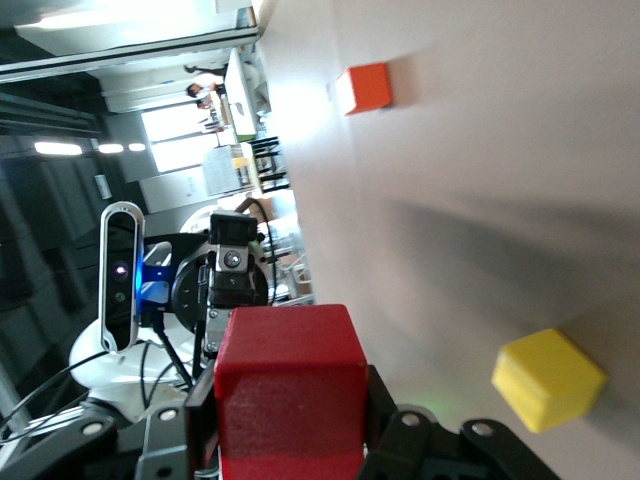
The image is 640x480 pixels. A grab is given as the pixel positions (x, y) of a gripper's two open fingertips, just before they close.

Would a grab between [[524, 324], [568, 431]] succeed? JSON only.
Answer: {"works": true}

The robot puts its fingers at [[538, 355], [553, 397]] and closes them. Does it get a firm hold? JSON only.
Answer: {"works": false, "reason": "too_narrow"}

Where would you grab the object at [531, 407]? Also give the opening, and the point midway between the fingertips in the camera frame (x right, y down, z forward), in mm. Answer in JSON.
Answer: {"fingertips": [[510, 340], [600, 430]], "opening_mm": 87, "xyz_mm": [174, 106, 294]}

